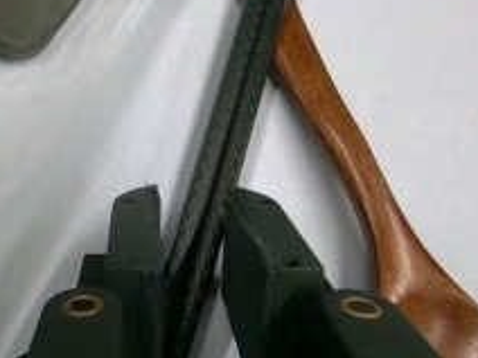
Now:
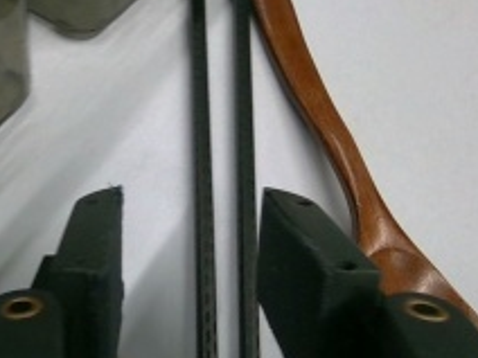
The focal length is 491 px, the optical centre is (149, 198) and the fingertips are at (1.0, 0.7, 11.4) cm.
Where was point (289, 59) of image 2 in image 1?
[280, 38]
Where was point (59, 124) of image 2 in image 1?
[10, 180]
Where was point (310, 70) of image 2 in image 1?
[306, 50]
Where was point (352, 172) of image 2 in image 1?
[366, 188]
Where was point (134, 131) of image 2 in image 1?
[103, 171]
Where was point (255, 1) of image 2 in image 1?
out of view
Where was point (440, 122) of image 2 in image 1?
[476, 87]
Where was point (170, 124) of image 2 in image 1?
[146, 155]
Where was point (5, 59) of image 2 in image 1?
out of view
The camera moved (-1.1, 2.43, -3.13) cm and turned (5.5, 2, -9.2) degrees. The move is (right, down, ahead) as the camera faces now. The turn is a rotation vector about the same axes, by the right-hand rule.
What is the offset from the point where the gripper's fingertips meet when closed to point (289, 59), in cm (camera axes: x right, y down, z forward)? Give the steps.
Match in image 1: (280, 38)
Lens distortion: small
Without the rotation = (280, 38) rotated by (-5.5, -2, 9.2) degrees = (278, 110)
Disparity in y = 110 - 59 = 51 px
Pixels from centre = 110 - 198 = -88 px
Depth = (focal length × move down - pixels from centre × move ahead) / disparity = (491 × 2.43 - (-88) × (-3.13)) / 51 = (1193.13 - 275.44) / 51 = 917.69 / 51 = 18.0 cm
Right of the camera = (x - centre x) × depth / focal length = (289 - 149) × 18.0 / 491 = 5.1 cm
Down from the camera = (y - centre y) × depth / focal length = (59 - 198) × 18.0 / 491 = -5.1 cm
Offset = (right, down, depth) - fingertips = (5.1, -5.1, 18.0) - (1.0, 0.7, 11.4) = (4.1, -5.8, 6.6) cm
Is that point where the fingertips would close? no
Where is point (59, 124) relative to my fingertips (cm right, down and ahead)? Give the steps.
Match in image 1: (10, 180)
Lens distortion: small
Without the rotation = (10, 180) rotated by (-5.5, -2, 9.2) degrees = (-8, 203)
Disparity in y = 203 - 124 = 79 px
Pixels from centre = 203 - 198 = 5 px
Depth = (focal length × move down - pixels from centre × move ahead) / disparity = (491 × 2.43 - 5 × (-3.13)) / 79 = (1193.13 - (-15.65)) / 79 = 1208.78 / 79 = 15.3 cm
Right of the camera = (x - centre x) × depth / focal length = (59 - 149) × 15.3 / 491 = -2.8 cm
Down from the camera = (y - centre y) × depth / focal length = (124 - 198) × 15.3 / 491 = -2.3 cm
Offset = (right, down, depth) - fingertips = (-2.8, -2.3, 15.3) - (1.0, 0.7, 11.4) = (-3.8, -3.0, 3.9) cm
Is that point where the fingertips would close? no
